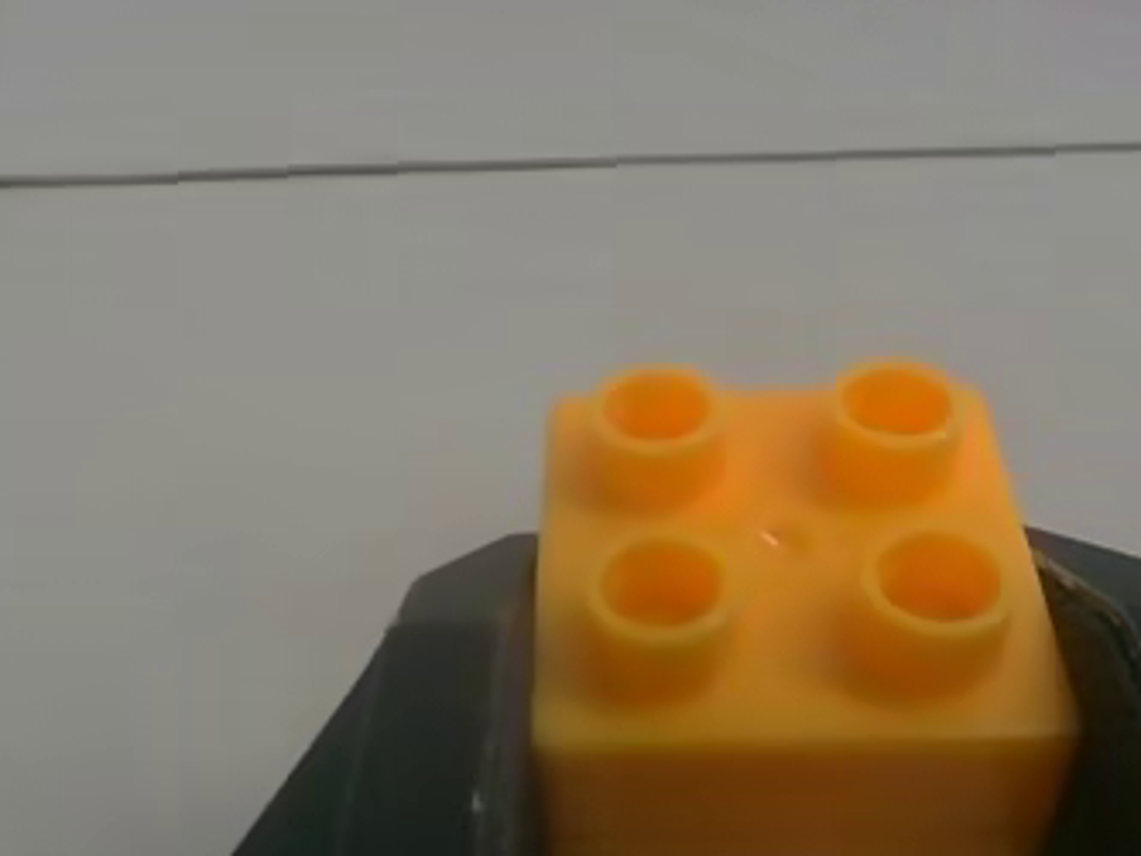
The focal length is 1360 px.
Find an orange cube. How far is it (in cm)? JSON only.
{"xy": [796, 679], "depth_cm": 7.7}
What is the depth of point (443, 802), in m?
0.064
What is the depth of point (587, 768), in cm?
7.6
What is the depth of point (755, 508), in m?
0.086
